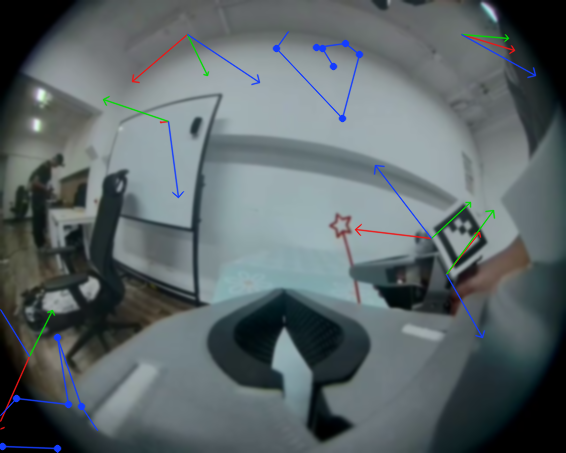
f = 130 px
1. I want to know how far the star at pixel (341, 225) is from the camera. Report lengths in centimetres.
101.0 cm
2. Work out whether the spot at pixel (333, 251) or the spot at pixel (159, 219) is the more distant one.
The spot at pixel (333, 251)
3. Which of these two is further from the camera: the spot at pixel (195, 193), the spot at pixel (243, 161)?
The spot at pixel (243, 161)
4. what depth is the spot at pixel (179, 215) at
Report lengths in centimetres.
68.3 cm
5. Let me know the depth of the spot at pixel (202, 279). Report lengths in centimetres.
103.5 cm
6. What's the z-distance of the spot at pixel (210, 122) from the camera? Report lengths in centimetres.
64.1 cm
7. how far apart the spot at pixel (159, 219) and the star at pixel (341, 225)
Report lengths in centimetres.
130.6 cm
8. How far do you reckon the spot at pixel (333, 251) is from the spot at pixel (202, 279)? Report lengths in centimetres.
115.1 cm
